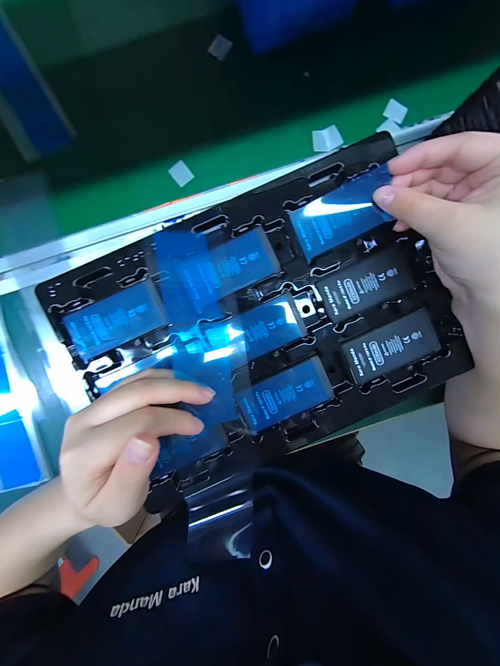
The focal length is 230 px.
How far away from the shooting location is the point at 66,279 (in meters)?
0.193

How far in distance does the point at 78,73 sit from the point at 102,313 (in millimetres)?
289

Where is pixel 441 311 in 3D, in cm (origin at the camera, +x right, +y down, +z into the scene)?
(17.9, -2.0, 21.7)

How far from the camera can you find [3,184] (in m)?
0.265

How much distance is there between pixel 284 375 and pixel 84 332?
182 millimetres

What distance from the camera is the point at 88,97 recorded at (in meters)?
0.265

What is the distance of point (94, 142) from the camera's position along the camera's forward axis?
0.275m

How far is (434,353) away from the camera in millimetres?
217

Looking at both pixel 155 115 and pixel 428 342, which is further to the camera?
pixel 155 115

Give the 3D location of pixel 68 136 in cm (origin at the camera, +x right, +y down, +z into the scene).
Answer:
(-21.0, -22.8, 26.9)

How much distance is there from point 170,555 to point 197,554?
1.13 inches

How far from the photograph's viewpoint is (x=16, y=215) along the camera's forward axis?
266 mm

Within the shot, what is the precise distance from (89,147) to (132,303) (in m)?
0.222

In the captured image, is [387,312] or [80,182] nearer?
[387,312]

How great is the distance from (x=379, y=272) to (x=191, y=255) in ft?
0.556

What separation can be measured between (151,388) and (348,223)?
210 mm

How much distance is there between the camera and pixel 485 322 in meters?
0.180

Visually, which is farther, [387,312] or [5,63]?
[5,63]

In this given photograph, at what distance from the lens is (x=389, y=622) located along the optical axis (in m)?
0.145

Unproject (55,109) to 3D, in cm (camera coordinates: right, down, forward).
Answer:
(-22.2, -25.5, 26.5)

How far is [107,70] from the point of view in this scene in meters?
0.262
